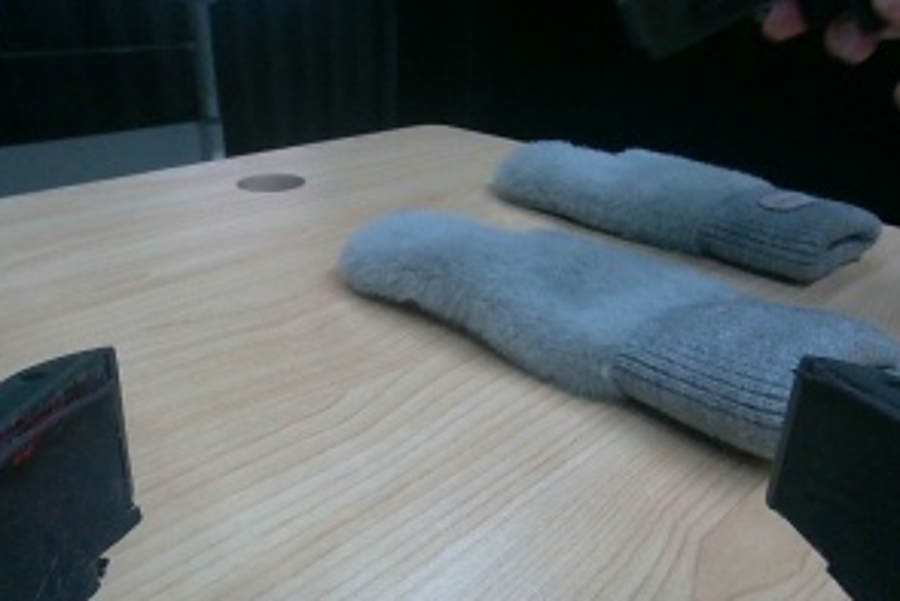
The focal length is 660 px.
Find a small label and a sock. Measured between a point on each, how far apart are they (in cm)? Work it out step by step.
Small label: pixel (785, 199), depth ≈ 34.9 cm
Sock: pixel (681, 205), depth ≈ 36.4 cm
Offset in the image plane ≈ 4.9 cm
Depth offset = 36.4 − 34.9 = 1.5 cm
Total distance = √(offset in the image plane² + depth offset²) = √(4.9² + 1.5²) = 5.1 cm
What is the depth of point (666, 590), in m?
0.17
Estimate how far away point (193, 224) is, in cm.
40.7
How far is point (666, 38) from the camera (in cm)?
23.9
